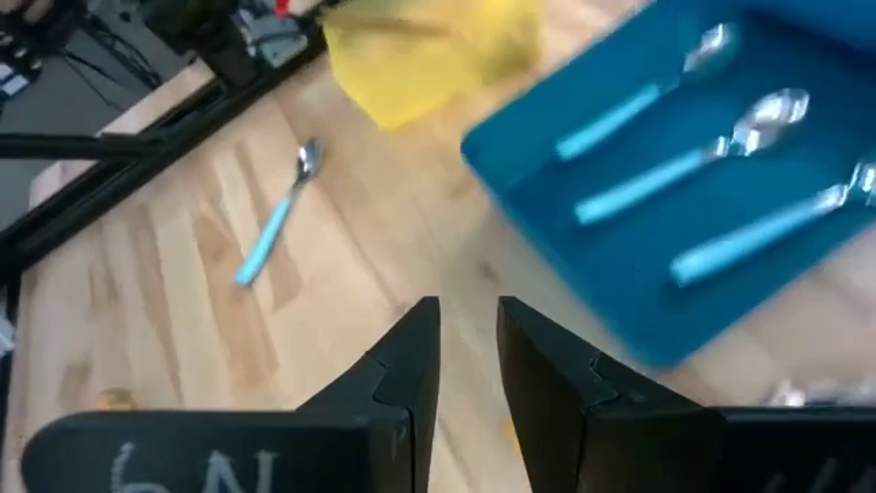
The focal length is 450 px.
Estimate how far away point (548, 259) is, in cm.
30.4
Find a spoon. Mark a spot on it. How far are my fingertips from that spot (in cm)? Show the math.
Where the fingertips would meet: pixel (479, 317), depth ≈ 10.9 cm
Spoon: pixel (776, 111), depth ≈ 27.6 cm
Ahead = object depth − fingertip depth = 27.6 − 10.9 = 16.7 cm
Right of the fingertips ≈ 20.3 cm
Down from the fingertips ≈ -10.0 cm
Total distance = √(ahead² + right² + down²) = √(16.7² + 20.3² + (-10.0)²) = 28.1 cm
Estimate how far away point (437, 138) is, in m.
0.396
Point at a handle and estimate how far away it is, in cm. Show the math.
Location: (576, 143)
Edge pixels: (557, 155), (662, 89)
Size in pixels = √((662 − 557)² + (155 − 89)²) = 124 px
Physical size ≈ 9.4 cm
Depth = focal length × physical size ÷ size in pixels = 450 × 9.4 ÷ 124 = 34.1 cm
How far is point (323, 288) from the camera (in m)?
0.361
